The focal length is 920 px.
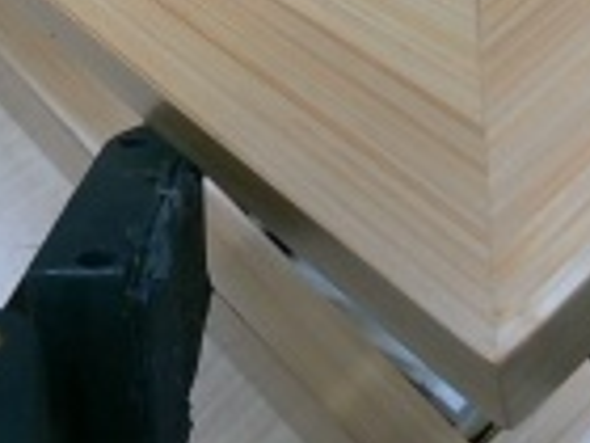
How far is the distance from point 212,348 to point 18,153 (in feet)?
0.24

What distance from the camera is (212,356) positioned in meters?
0.22

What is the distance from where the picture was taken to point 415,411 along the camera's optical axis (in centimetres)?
13.4

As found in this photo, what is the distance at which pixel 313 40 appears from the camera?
0.09m

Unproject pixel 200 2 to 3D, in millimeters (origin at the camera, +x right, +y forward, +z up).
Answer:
(-10, 95, 23)

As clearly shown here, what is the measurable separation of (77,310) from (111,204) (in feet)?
0.05

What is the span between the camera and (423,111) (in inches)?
3.29

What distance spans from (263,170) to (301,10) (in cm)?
1.8

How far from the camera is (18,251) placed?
0.750 ft

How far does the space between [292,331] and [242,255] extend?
14 mm

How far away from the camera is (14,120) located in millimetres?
242

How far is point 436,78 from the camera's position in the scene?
85 millimetres

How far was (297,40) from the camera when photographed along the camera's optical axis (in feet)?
0.30

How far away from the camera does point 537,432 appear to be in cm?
13.3

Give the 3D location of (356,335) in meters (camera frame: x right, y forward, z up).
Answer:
(0.009, 0.139, -0.017)

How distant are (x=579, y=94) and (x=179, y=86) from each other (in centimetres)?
3.8

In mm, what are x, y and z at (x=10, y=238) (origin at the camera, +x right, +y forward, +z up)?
(-70, 230, -4)
